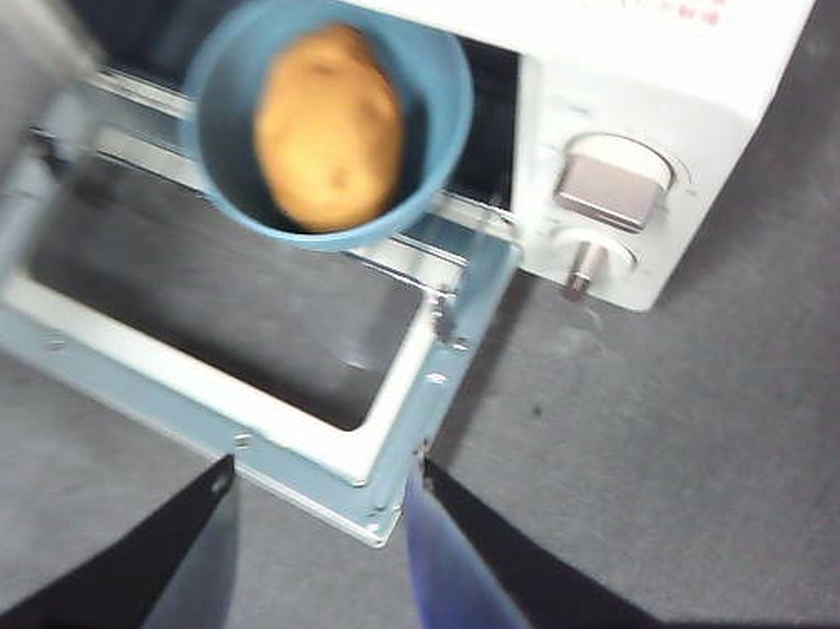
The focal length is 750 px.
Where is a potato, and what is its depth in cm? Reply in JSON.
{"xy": [328, 117], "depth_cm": 31.0}
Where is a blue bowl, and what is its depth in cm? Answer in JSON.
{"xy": [424, 62], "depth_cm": 31.9}
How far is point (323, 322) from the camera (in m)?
0.43
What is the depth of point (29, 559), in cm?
42.8
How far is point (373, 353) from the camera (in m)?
0.42
